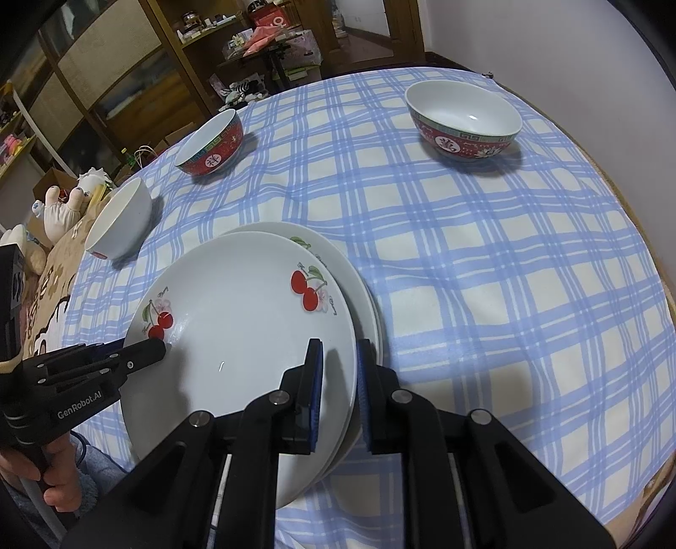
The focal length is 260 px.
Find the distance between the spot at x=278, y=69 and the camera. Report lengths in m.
0.961
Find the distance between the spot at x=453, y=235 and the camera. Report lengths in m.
0.172
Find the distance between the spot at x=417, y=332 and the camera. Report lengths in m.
0.141
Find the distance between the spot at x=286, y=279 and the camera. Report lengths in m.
0.160
